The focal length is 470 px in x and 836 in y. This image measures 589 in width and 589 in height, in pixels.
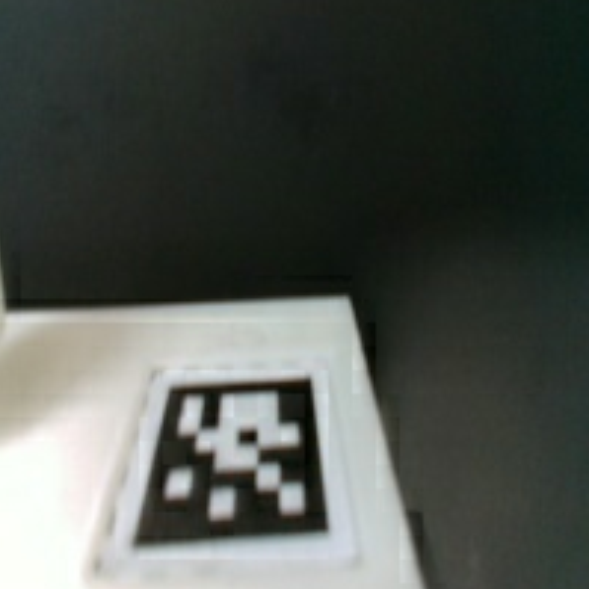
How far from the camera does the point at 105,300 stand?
0.094 metres

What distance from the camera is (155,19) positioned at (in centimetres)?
8.5

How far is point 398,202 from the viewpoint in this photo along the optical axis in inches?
3.62

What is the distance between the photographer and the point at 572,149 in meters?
0.091

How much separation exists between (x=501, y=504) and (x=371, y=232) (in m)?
0.046

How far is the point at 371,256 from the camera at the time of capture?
94 millimetres

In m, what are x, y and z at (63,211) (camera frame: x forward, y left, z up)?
(0.090, 0.045, 0.009)

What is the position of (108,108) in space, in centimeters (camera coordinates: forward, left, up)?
(8.7, 3.5, 2.0)

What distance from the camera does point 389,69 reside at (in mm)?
87

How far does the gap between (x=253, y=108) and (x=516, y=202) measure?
0.052m

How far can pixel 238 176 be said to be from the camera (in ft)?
0.296

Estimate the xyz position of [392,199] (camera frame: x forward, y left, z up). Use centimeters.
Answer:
(9.2, -1.9, 1.0)

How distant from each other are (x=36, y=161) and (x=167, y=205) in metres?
0.025

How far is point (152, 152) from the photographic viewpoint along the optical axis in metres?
0.089

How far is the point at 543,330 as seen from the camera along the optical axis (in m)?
0.097

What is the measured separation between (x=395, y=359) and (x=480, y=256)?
2.0cm

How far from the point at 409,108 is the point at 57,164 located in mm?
67

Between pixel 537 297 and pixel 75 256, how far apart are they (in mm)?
93
